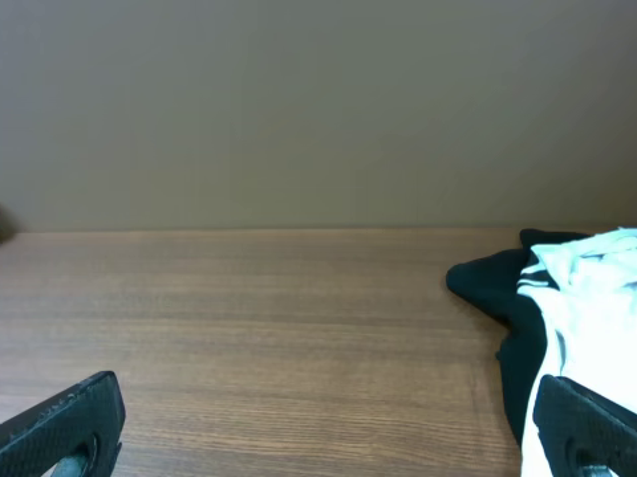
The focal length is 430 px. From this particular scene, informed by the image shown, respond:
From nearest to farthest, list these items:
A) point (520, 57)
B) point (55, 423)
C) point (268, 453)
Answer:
point (55, 423) < point (268, 453) < point (520, 57)

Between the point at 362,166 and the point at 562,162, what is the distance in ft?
0.842

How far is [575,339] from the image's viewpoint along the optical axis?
338 millimetres

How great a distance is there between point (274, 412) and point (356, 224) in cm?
34.1

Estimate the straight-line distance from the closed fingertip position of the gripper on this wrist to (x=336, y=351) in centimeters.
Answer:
30.6

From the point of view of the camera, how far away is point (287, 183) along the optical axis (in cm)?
60.8

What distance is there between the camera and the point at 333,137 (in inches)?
22.25

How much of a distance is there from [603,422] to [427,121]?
0.508 metres

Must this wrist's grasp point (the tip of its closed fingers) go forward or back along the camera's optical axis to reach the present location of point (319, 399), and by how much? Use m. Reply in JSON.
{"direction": "forward", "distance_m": 0.248}

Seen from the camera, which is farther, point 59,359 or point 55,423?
point 59,359

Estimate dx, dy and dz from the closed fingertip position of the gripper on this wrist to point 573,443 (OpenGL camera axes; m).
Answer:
(0.045, -0.005, 0.015)

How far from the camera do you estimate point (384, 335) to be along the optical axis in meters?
0.408

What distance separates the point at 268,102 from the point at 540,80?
1.091ft

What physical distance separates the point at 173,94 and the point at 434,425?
1.633 ft

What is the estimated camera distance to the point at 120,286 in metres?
0.532

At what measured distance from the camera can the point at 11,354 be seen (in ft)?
1.412

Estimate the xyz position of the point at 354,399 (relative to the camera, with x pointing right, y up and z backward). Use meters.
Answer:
(0.029, -0.128, -0.340)

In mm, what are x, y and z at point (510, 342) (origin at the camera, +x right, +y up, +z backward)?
(164, -89, -359)

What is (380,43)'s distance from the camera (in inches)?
19.73

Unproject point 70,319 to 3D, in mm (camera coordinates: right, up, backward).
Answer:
(-267, -88, -475)

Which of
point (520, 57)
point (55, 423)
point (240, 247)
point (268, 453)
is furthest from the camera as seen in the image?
point (240, 247)

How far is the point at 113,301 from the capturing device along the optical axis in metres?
0.504

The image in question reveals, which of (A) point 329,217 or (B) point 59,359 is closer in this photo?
(B) point 59,359

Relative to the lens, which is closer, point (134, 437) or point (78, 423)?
point (78, 423)

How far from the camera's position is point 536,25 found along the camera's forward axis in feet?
1.534

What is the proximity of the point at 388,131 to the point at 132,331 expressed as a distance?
0.379m

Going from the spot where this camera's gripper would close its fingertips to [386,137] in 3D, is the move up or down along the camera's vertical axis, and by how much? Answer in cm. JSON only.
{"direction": "up", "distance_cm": 16.6}
